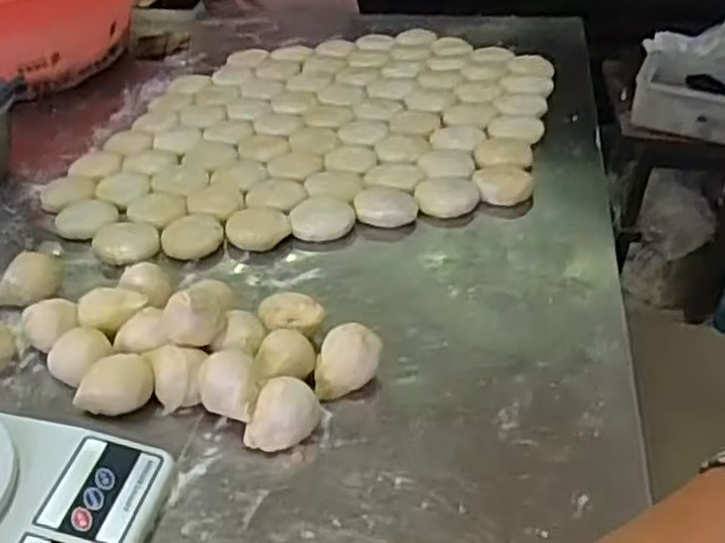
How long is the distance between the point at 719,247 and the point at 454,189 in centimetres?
115.2

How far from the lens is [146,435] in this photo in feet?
1.649

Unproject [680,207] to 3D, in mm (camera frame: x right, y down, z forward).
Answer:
(641, -129, 1635)

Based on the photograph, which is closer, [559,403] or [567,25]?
[559,403]

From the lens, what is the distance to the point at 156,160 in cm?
79.1

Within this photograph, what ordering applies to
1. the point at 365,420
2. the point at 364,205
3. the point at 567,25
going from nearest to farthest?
the point at 365,420
the point at 364,205
the point at 567,25

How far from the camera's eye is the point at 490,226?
700 mm

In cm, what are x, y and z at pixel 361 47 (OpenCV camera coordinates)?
(-0.3, -28.7, 99.9)

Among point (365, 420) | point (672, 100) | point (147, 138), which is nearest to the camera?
point (365, 420)

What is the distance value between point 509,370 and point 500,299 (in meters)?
0.087

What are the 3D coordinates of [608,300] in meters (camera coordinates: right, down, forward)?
(0.187, 0.023, 0.607)

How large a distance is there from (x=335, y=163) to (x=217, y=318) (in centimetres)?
29.0

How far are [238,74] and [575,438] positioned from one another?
0.654 m

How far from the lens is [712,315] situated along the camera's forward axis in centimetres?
172.9

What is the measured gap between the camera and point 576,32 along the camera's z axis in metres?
1.073

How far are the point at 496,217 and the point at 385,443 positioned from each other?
28.2cm

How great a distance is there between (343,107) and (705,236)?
105.8 cm

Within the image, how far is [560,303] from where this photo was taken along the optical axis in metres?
0.612

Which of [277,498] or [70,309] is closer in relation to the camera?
[277,498]

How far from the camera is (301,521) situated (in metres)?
0.455

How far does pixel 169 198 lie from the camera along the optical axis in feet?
2.380

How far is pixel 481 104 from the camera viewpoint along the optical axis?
84.5cm

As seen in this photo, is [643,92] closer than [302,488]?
No
